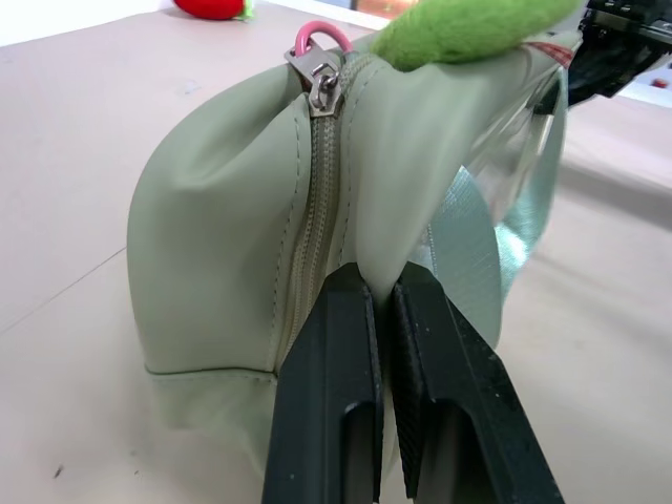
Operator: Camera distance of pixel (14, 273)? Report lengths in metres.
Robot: In this image, the depth of pixel (14, 273) is roughly 0.240 metres.
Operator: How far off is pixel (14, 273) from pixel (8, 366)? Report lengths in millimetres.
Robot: Pixel (14, 273) lies at a distance from pixel (8, 366) of about 67 millimetres.
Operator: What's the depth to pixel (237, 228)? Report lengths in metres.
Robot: Along the camera's viewing axis, pixel (237, 228) is 0.098 metres out.
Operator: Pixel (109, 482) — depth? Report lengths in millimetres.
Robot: Pixel (109, 482) sits 168 millimetres from the camera.
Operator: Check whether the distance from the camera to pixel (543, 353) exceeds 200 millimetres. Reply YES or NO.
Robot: YES
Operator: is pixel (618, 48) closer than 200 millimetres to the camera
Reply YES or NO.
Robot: NO
